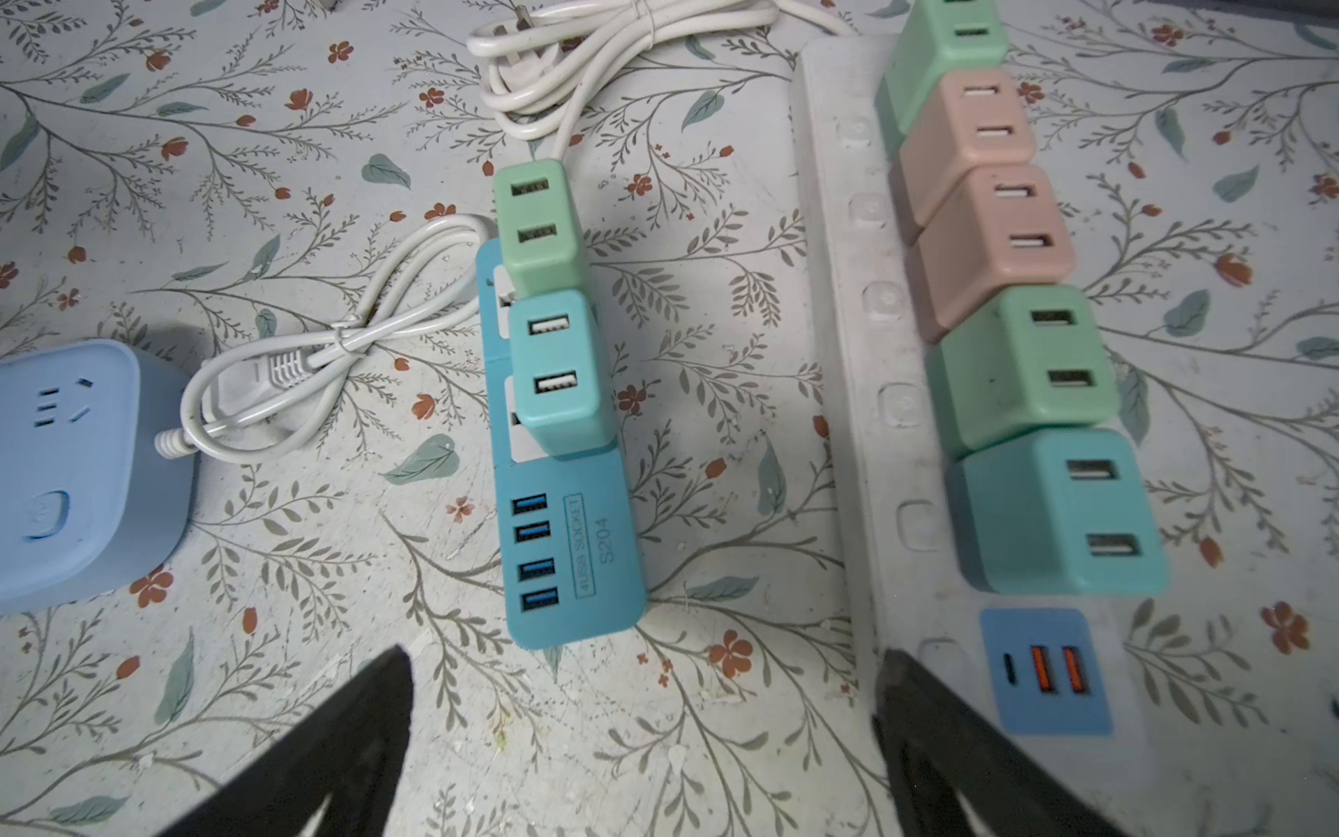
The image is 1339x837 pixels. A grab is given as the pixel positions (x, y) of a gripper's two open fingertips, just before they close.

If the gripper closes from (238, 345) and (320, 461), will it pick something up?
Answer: Yes

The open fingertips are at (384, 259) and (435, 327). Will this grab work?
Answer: No

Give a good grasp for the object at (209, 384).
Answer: [[283, 320], [342, 415]]

